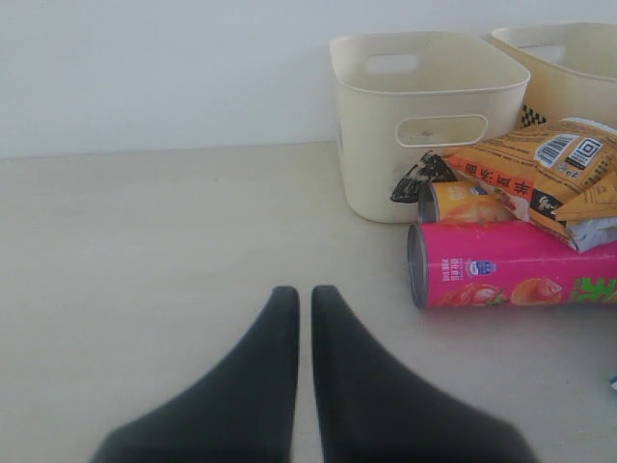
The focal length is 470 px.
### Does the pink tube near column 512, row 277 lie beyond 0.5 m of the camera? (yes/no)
No

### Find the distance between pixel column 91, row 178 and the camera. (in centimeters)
Approx. 60.9 cm

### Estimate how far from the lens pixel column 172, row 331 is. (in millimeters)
Approx. 373 mm

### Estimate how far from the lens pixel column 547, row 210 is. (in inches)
Approx. 12.9 in

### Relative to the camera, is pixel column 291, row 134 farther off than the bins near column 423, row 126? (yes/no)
Yes

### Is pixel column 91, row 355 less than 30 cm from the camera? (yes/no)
No

